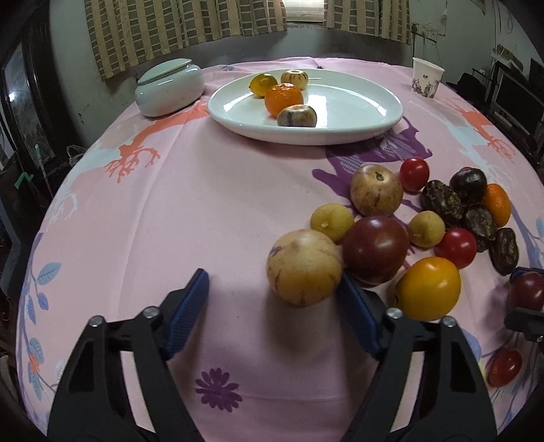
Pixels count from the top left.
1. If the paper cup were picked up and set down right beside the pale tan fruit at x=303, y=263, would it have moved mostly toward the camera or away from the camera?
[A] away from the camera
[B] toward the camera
[B]
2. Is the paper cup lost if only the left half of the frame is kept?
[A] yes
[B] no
[A]
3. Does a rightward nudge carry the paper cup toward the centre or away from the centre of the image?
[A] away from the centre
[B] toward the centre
[A]
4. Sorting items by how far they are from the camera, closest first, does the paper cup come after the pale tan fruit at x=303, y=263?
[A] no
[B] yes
[B]
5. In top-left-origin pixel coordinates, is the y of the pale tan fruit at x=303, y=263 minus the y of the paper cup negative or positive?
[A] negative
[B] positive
[B]
